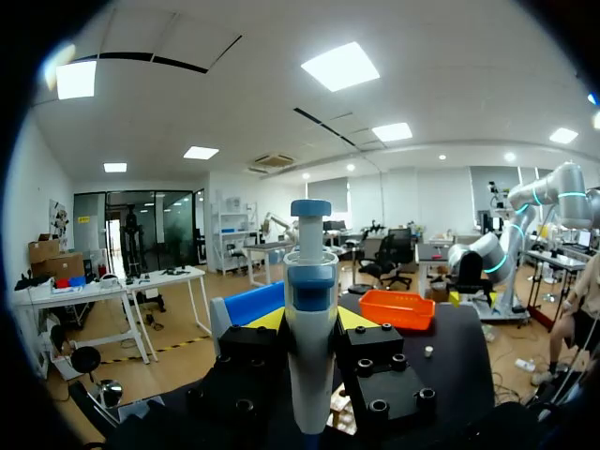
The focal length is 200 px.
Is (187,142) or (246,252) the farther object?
(246,252)

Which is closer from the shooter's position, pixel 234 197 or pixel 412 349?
pixel 412 349

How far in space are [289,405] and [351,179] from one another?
5912 millimetres

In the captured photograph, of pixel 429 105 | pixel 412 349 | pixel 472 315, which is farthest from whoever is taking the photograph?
pixel 429 105

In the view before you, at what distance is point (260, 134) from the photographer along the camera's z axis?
2.882m

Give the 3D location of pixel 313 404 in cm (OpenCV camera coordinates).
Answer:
(0.2, 9.2, 7.9)

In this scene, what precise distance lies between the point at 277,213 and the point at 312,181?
1.564 m

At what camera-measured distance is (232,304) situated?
328mm

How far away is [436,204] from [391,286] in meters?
2.827

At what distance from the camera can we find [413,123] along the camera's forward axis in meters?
2.435

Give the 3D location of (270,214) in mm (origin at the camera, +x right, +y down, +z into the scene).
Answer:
(-610, -319, 3032)

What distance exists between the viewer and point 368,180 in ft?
17.816

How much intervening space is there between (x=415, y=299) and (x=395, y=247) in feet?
9.081

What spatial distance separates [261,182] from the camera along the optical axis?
220.41 inches

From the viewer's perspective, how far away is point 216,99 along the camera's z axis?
1724mm

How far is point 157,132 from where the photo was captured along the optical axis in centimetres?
201.9

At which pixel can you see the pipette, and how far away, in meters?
[309,328], 0.078 meters

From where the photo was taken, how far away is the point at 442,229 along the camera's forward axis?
4338mm
